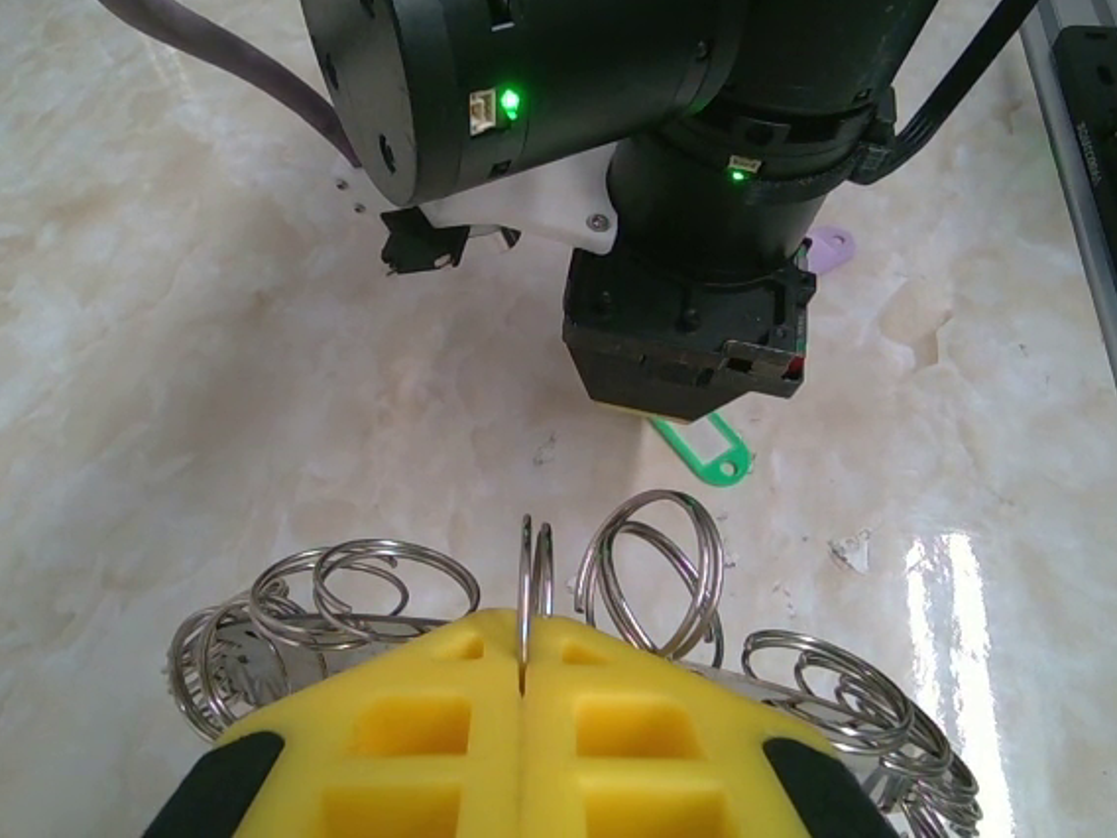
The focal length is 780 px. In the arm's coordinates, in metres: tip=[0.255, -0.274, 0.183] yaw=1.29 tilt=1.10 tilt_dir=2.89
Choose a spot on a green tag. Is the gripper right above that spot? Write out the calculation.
Green tag: pixel (705, 451)
Spot straight below the gripper: (561, 825)
Error right in the picture ≈ 0.058 m
Error up in the picture ≈ 0.123 m
Picture right, in the arm's axes = (cos(yaw), sin(yaw)) = (cos(1.29), sin(1.29)) = (0.277, 0.961)
Picture up, in the arm's axes = (-sin(yaw), cos(yaw)) = (-0.961, 0.277)
Move = error right × picture right + error up × picture up = 0.058 × (0.277, 0.961) + 0.123 × (-0.961, 0.277) = (-0.102, 0.090) m
New position = tip + move = (0.255, -0.274) + (-0.102, 0.090) = (0.153, -0.184) m
Length of the move = √((-0.102)² + 0.090²) = 0.136 m
Lined up (within 0.02 m)? 0.136 ≥ 0.02, so no
